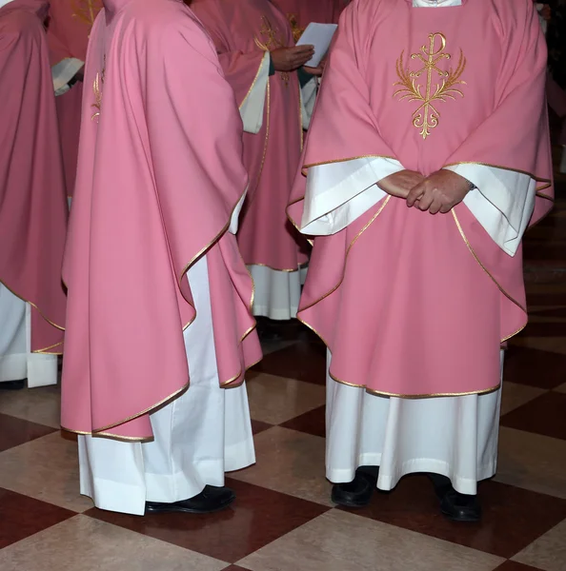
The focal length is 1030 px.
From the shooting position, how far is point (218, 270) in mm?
3135

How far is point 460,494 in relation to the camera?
10.7ft

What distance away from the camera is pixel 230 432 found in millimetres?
3430

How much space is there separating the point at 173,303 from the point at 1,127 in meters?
1.74

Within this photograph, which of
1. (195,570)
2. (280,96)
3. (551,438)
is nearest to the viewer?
(195,570)

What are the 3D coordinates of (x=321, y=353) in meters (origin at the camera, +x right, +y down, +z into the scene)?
(0.19, 0.34, 5.12)

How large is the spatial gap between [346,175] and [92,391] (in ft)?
3.27

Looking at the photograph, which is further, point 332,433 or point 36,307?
point 36,307

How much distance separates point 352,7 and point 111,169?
918mm

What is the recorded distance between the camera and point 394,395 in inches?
125

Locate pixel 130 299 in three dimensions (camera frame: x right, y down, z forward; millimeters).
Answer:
(-444, 40, 2996)

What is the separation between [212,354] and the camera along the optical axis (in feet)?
10.5

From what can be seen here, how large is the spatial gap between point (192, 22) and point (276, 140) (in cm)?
251

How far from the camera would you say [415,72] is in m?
3.11

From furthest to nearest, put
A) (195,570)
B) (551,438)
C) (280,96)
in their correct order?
(280,96), (551,438), (195,570)

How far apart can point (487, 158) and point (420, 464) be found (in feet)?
3.41

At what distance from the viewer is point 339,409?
3314mm

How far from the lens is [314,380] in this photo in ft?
15.4

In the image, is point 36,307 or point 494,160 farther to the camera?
point 36,307

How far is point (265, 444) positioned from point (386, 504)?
0.66m

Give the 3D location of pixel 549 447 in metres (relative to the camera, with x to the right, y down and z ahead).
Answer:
(1.01, 0.62, 3.92)

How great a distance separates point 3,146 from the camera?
4328mm
